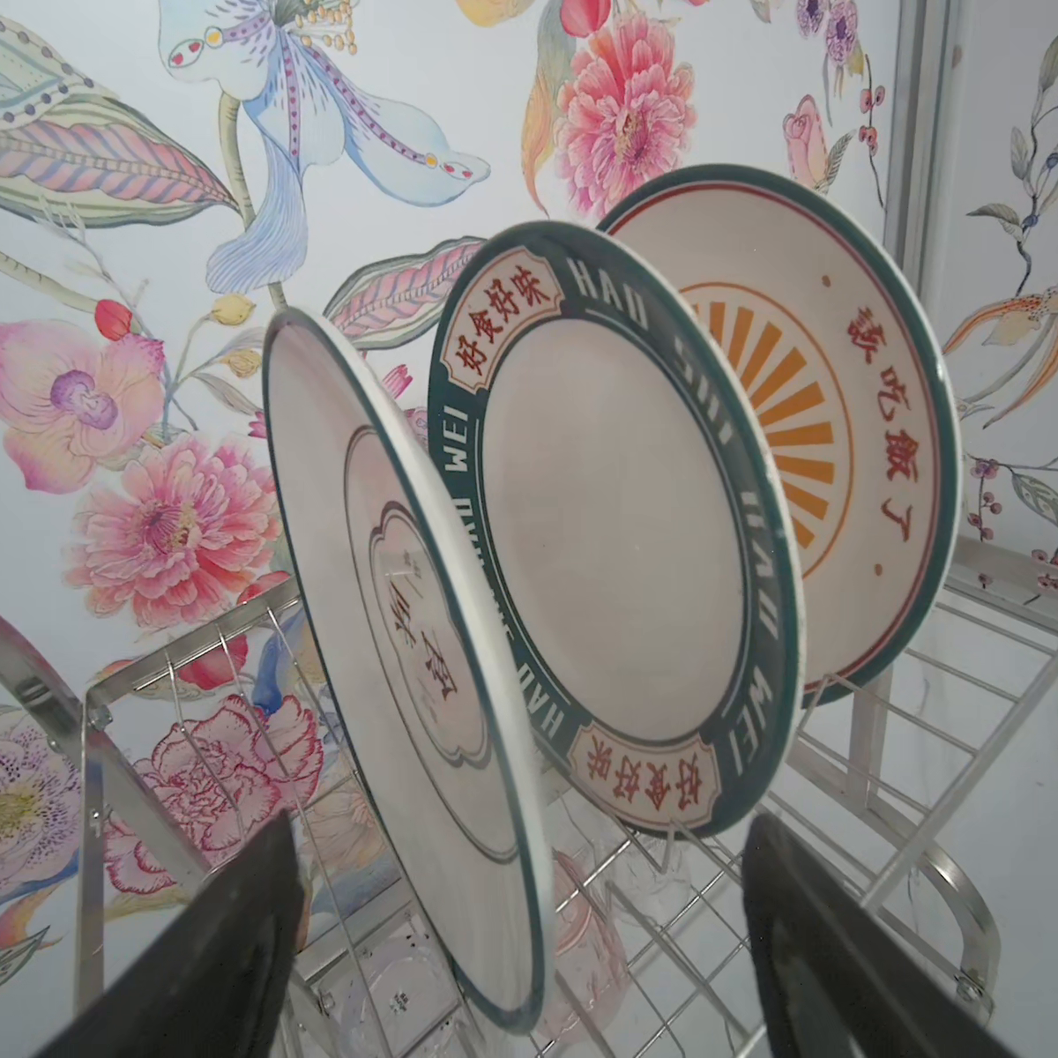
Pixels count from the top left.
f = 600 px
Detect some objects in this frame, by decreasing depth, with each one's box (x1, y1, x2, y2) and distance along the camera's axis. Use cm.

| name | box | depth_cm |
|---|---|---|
| white plate | [341, 917, 458, 1055] | 31.5 |
| white plate | [428, 221, 803, 834] | 20.6 |
| white plate | [600, 165, 960, 693] | 19.1 |

